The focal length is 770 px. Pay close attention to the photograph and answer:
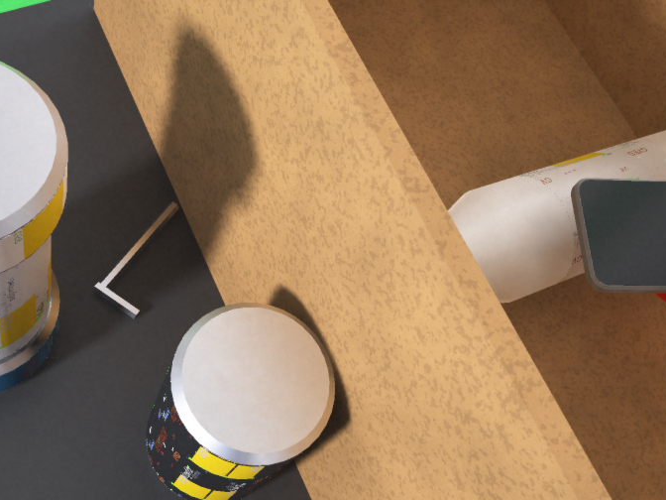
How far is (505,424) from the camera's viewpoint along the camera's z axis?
0.253m

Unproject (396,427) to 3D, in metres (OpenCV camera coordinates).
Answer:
(0.026, 0.073, 0.318)

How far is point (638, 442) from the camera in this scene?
1.675ft

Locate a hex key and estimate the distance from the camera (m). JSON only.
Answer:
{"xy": [127, 261], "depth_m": 0.451}

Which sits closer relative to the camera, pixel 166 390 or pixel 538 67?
pixel 166 390

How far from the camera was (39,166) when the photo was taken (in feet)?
0.884

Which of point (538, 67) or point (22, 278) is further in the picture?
point (538, 67)

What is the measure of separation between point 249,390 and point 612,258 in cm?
22.1

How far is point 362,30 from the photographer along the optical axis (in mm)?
604

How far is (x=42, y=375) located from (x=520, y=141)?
39.0 cm

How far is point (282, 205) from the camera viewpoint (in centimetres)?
35.5

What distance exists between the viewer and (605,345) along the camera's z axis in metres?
0.538

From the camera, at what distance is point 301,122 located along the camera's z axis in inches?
12.47

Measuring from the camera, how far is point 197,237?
1.559ft

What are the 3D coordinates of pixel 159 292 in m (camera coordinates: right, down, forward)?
(-0.104, 0.025, 0.455)

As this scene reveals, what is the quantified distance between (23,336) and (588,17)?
525mm

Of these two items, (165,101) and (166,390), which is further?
(165,101)

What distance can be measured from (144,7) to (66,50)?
98 millimetres
